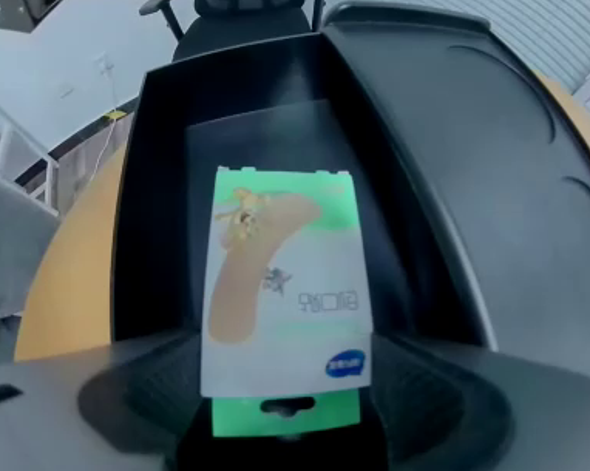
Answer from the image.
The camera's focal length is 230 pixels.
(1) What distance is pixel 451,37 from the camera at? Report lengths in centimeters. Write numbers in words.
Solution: twelve centimetres
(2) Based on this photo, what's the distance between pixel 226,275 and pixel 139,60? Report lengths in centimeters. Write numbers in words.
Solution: one hundred thirty-five centimetres
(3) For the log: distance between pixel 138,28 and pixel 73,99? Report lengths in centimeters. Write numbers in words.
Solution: fifty-one centimetres
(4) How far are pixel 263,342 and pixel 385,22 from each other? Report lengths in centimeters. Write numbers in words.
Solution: twenty centimetres
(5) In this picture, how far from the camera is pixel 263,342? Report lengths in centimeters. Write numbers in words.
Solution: nine centimetres
